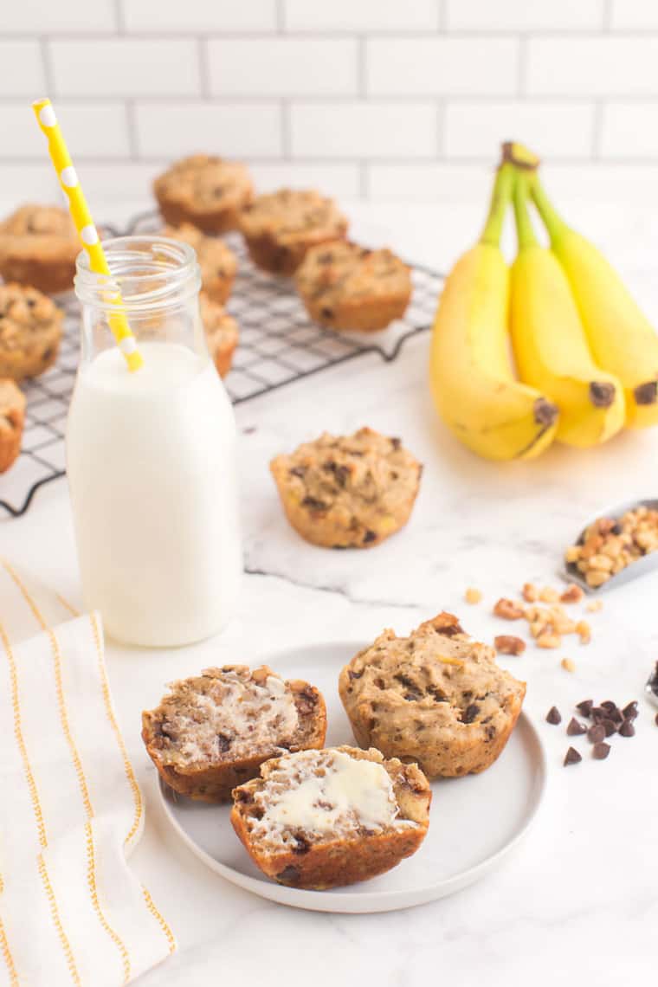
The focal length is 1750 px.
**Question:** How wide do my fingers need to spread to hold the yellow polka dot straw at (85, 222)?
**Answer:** 0.3 inches

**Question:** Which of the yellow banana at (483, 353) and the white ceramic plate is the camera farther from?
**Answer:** the yellow banana

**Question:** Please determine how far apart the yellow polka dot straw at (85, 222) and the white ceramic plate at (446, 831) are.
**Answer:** 10.1 inches

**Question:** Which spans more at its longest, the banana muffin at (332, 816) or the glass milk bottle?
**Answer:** the glass milk bottle

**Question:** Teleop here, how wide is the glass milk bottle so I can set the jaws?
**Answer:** 2.6 inches

